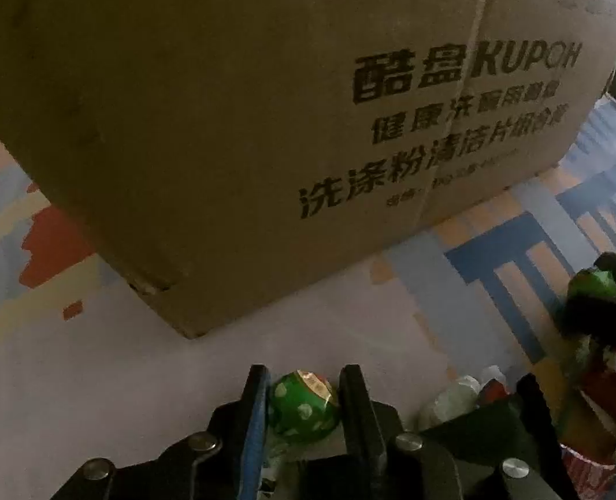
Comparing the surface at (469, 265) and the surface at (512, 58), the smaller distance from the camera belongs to the surface at (512, 58).
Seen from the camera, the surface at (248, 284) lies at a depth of 116 millimeters.
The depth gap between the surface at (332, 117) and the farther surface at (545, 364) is 45 millimeters.
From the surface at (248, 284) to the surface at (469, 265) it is 96 millimeters.
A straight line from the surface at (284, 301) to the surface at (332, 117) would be 85 millimeters long.
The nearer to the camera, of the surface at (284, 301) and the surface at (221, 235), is the surface at (221, 235).
